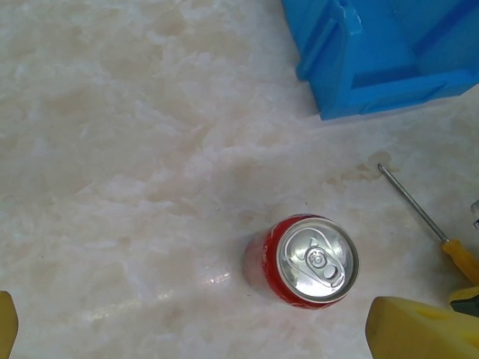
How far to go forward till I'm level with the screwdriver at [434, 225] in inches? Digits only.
8.9
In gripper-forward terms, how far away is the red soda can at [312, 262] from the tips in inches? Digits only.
4.5
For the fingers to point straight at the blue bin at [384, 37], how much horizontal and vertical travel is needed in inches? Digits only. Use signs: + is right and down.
8.8, -1.8
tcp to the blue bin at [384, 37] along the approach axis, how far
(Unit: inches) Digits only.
14.7
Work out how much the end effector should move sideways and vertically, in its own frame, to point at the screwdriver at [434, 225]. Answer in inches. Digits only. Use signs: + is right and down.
9.5, 4.7
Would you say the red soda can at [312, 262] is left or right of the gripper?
right
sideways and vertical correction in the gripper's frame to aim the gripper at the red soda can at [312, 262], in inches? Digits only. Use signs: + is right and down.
3.1, 2.9
